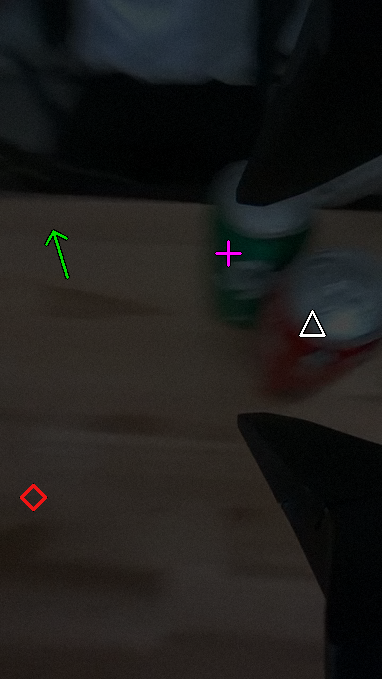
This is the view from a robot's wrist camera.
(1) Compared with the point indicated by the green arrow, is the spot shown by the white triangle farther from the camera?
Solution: no
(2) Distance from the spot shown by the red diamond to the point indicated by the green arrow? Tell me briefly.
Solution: Somewhere around 10 in.
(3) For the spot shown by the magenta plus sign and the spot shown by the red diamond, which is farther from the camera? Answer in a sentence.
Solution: The more distant is the spot shown by the red diamond.
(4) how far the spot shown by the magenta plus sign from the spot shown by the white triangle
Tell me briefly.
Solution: 3 in or so.
